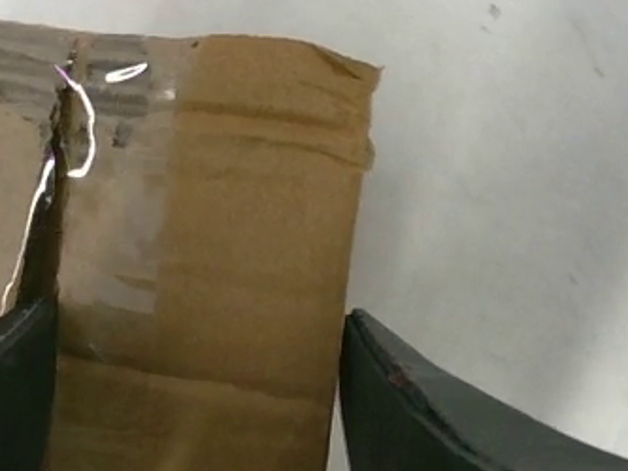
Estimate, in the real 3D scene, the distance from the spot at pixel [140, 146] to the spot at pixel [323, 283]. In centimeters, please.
4.2 cm
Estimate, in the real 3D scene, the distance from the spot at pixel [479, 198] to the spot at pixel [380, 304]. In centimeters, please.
4.9 cm
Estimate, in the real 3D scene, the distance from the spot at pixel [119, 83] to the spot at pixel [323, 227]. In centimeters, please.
4.6 cm
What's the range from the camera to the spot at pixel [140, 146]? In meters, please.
0.134 m
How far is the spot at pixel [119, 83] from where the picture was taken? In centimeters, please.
13.5 cm
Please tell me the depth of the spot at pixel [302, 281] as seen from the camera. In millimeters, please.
132 mm
